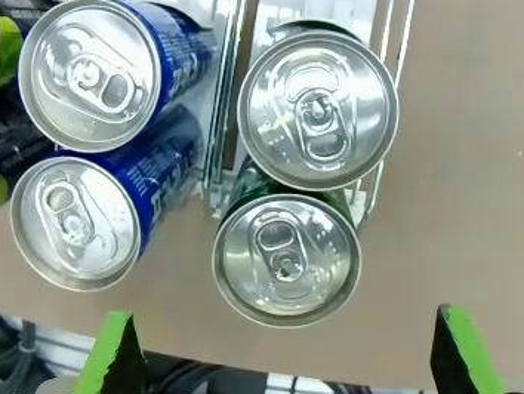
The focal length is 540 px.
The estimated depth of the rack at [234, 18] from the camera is 293 mm.
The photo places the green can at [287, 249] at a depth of 181 mm.
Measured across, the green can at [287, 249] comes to 51 mm.
